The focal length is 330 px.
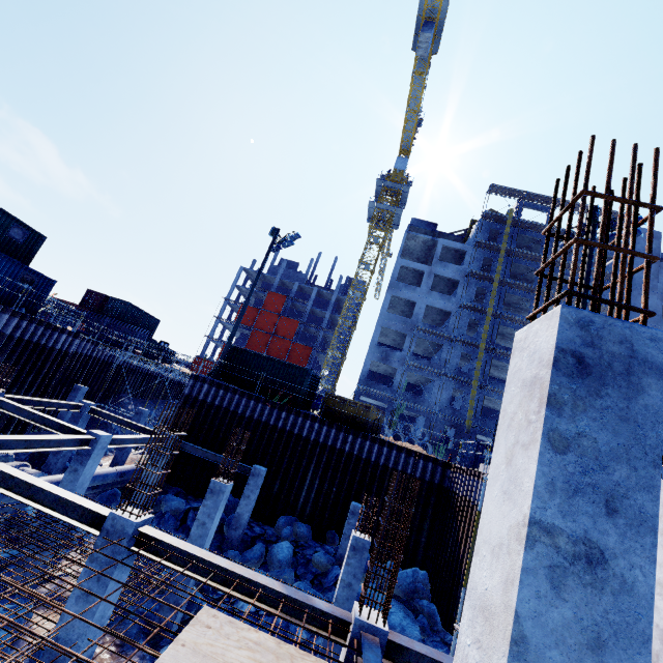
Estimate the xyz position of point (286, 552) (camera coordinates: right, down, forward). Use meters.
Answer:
(-1.97, 9.67, 14.50)

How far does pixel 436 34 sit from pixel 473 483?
1990 inches

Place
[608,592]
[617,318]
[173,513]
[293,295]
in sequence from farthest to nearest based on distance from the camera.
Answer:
[293,295]
[173,513]
[617,318]
[608,592]

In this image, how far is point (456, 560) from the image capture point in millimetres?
13766

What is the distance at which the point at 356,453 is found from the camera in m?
18.2

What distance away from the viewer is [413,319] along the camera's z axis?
3684 cm

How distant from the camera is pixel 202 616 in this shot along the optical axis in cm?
461

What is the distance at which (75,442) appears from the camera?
11.2 m

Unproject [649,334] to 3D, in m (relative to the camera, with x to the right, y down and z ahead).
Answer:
(1.88, 0.02, 1.96)

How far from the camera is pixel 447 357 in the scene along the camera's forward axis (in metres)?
35.4

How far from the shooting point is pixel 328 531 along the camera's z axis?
17000mm

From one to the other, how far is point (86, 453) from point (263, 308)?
5135 centimetres

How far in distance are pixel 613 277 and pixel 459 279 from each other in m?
38.1

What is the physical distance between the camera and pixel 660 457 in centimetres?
176

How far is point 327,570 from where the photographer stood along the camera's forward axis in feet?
47.6

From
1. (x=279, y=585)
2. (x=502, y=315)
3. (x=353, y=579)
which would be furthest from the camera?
(x=502, y=315)

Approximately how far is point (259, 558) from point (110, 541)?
10361 mm

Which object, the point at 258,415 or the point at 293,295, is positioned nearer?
the point at 258,415

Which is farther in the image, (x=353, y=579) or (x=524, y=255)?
(x=524, y=255)

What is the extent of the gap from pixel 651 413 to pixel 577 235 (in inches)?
46.8

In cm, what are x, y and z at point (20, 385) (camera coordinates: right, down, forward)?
(-1736, 303, 1848)

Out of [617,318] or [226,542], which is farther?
[226,542]

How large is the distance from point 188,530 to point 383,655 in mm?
13171
